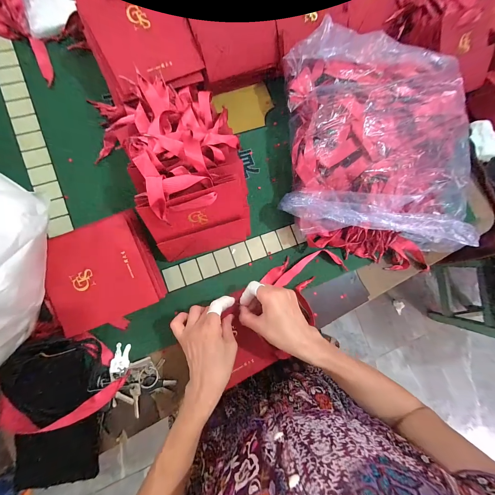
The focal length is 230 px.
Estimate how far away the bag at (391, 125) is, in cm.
40.1
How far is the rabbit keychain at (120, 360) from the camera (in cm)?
36.8
